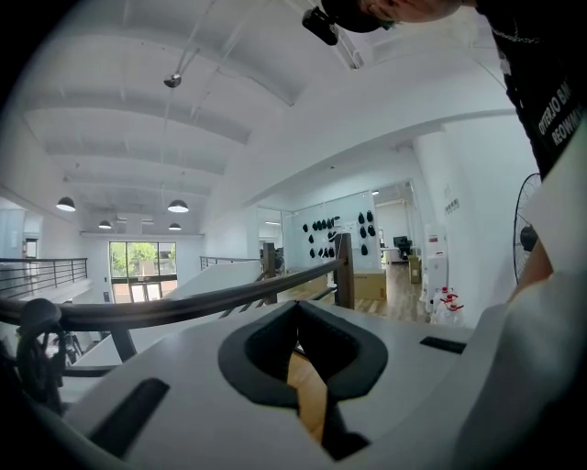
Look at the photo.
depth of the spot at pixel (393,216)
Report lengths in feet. 18 feet
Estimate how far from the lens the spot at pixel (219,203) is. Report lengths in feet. 12 feet
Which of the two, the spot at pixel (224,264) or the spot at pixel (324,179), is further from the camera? The spot at pixel (324,179)
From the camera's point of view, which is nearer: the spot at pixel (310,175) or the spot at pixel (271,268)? The spot at pixel (310,175)
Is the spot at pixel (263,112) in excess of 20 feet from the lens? No
